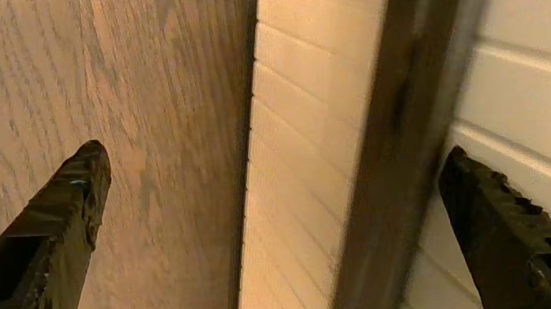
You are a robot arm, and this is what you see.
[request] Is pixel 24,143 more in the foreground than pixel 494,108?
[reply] No
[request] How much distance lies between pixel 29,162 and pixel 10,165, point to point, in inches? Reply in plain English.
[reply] Pixel 10,165 lies at a distance from pixel 29,162 of about 0.6 inches.
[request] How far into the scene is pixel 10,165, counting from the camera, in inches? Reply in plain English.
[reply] Along the camera's viewing axis, pixel 10,165 is 13.7 inches out.
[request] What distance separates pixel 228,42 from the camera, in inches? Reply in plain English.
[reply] Measured from the camera, pixel 228,42 is 15.6 inches away.
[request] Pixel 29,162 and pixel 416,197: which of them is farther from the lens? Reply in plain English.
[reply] Comparing how far pixel 29,162 and pixel 416,197 are from the camera, the farther is pixel 29,162.
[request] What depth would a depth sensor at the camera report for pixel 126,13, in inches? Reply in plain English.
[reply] The z-distance from the camera to pixel 126,13 is 13.9 inches.
